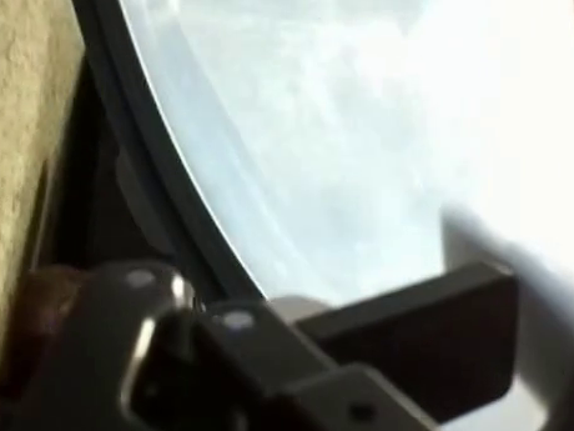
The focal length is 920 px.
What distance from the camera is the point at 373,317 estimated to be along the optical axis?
12.2cm

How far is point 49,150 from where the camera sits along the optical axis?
0.492 meters

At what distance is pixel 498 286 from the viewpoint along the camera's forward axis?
0.414 ft

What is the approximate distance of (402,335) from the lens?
4.92 inches

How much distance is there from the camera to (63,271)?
1.632 feet

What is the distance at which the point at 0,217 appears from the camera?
15.83 inches

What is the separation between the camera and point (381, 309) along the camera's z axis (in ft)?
0.415
